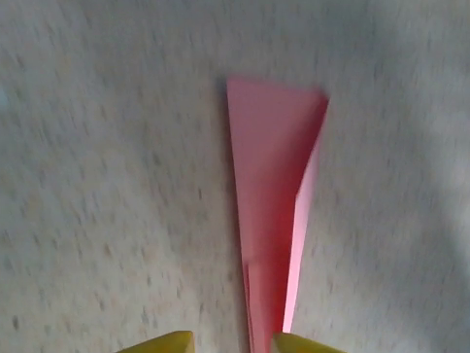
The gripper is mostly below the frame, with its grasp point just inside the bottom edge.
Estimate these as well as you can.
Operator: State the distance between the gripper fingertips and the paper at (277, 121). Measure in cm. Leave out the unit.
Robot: 17.2
